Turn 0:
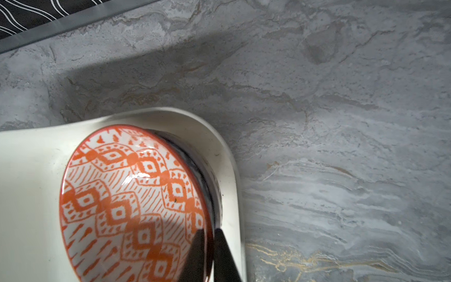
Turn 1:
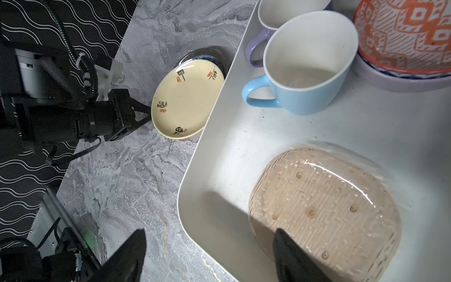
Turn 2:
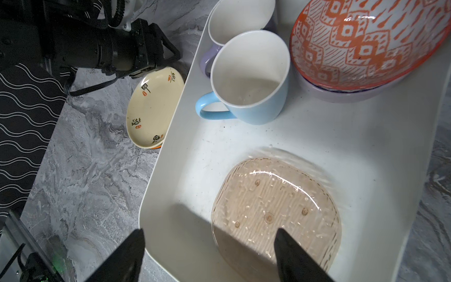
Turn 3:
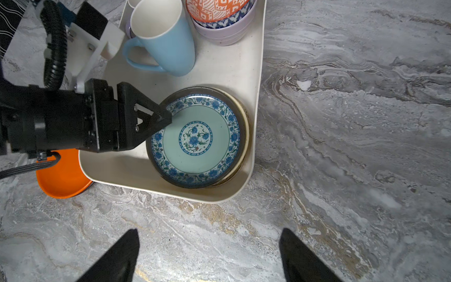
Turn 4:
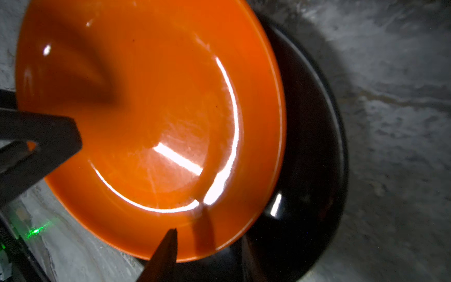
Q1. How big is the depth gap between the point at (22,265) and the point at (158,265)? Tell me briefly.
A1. About 12.9cm.

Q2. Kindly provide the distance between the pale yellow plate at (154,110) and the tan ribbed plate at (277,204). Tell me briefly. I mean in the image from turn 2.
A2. Roughly 27.6cm.

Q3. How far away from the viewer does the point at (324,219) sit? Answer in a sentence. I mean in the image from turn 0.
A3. It's 17.1cm away.

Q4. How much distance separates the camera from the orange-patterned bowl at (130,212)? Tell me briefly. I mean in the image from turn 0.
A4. About 14.7cm.

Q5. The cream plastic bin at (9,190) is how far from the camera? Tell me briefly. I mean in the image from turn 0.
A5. Estimated at 16.3cm.

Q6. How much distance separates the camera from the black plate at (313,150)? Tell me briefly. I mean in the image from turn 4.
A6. Approximately 8.8cm.

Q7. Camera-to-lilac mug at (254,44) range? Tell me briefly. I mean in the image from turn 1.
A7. About 24.6cm from the camera.

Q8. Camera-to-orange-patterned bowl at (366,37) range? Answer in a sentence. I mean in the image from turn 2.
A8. Its depth is about 21.3cm.

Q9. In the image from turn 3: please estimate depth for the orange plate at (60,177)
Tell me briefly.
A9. 30.6cm from the camera.

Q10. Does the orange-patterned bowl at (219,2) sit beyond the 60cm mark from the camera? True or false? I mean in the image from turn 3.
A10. False

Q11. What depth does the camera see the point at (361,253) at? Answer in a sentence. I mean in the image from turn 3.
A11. I'd say 23.1cm.

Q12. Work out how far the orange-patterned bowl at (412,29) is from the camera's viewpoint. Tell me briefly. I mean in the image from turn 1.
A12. Approximately 21.1cm.

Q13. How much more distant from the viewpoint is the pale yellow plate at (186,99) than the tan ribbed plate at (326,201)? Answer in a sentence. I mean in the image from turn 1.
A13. That's about 11.9cm.

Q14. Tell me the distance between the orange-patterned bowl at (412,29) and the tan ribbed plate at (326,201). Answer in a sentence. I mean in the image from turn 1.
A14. The distance is about 20.3cm.

